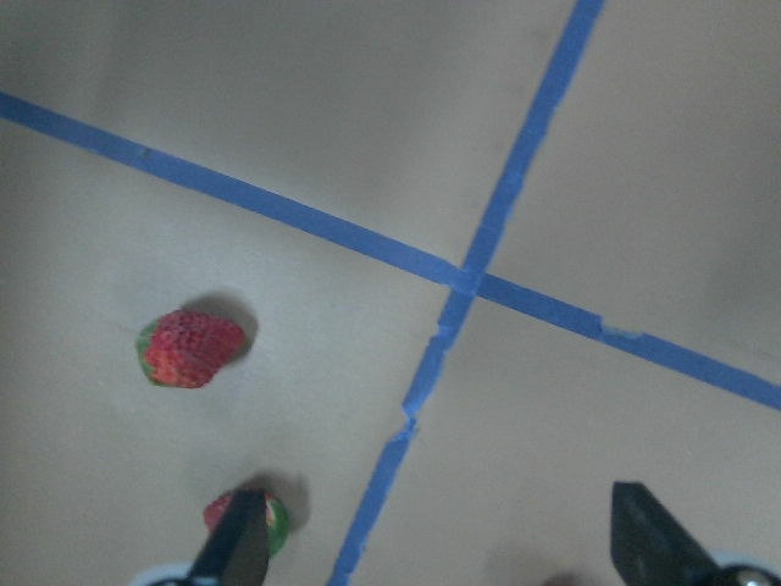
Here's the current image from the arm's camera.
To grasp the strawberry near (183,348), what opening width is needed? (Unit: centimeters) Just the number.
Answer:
3.7
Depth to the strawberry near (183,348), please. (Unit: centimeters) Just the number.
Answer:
21.2
